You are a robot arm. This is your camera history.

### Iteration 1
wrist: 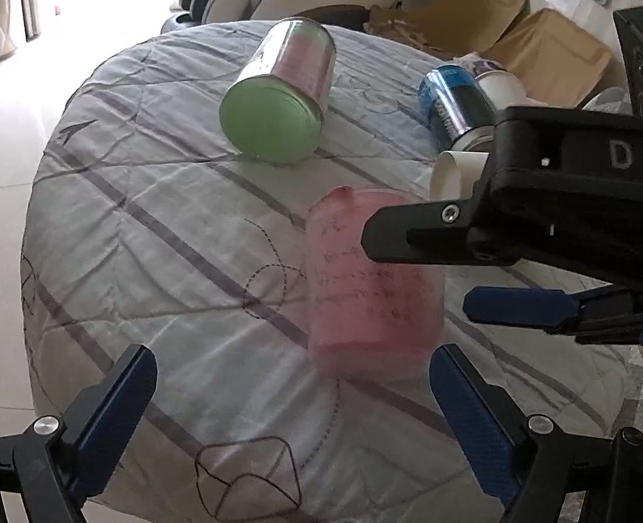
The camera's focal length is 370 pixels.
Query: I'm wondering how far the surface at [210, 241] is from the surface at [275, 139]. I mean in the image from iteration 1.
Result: around 0.081 m
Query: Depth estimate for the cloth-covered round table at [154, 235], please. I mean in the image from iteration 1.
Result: around 0.180 m

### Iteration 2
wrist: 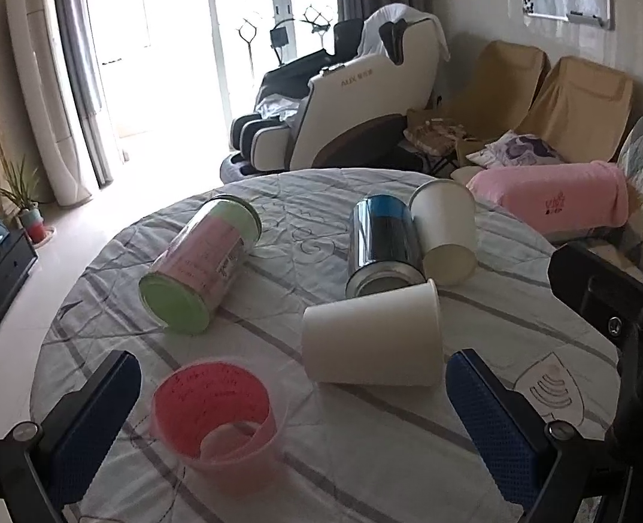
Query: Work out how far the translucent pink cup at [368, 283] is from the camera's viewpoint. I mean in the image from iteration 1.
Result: around 0.142 m
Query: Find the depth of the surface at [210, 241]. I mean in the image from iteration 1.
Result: around 0.189 m
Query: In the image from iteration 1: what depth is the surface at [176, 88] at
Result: around 0.263 m
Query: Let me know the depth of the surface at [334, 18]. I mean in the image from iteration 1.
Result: around 1.565 m
